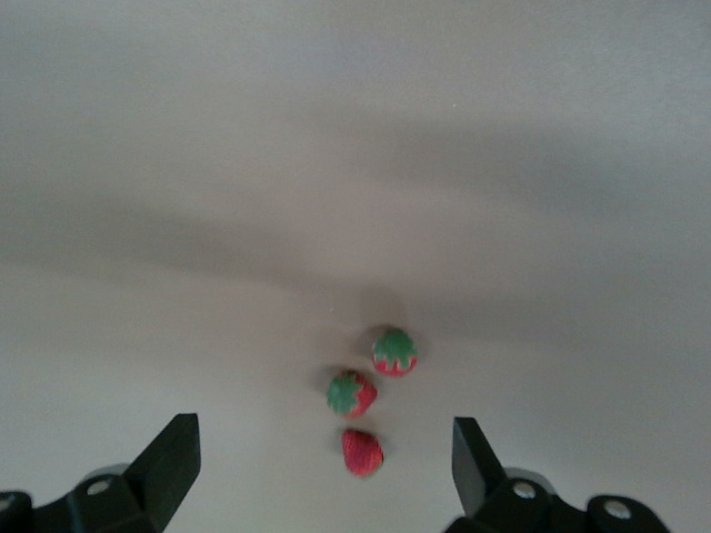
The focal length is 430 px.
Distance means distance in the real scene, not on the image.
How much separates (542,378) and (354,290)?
0.522ft

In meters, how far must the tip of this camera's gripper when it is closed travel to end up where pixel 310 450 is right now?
0.222

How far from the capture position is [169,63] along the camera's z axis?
23.4 centimetres

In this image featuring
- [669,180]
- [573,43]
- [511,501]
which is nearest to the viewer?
[511,501]

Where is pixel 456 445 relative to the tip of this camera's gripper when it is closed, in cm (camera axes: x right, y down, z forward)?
(4.3, -0.1, -2.2)

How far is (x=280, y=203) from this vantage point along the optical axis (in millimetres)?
268

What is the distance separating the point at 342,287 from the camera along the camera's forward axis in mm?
293

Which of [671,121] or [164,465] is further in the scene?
[671,121]

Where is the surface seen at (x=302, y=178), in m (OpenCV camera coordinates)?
(-0.034, -0.055, 0.261)

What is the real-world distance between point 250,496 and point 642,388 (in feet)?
1.124

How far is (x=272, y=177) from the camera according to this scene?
26.1cm

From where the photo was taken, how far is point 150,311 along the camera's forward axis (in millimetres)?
305

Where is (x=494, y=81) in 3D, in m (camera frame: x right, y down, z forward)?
(0.075, -0.102, 0.234)

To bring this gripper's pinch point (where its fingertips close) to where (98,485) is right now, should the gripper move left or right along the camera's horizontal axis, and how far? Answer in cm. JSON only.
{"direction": "left", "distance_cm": 5.3}

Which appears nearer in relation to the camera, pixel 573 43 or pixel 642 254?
pixel 573 43

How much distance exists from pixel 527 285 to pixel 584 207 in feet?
0.202

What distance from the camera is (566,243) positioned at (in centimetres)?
27.5

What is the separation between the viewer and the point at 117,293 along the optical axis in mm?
299

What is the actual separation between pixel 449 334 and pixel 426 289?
4.2 centimetres

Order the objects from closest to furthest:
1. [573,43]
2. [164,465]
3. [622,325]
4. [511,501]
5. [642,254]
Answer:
[511,501] < [164,465] < [573,43] < [642,254] < [622,325]

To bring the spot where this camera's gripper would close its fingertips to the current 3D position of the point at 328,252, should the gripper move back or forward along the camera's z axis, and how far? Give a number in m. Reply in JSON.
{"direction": "forward", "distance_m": 0.118}

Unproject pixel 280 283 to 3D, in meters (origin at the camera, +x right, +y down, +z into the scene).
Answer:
(-0.053, 0.011, 0.293)

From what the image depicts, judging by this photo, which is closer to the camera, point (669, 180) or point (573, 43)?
point (573, 43)

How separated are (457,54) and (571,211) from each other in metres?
0.118

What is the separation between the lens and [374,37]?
0.226 metres

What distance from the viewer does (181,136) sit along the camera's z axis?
0.251 meters

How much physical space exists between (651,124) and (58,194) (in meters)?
0.358
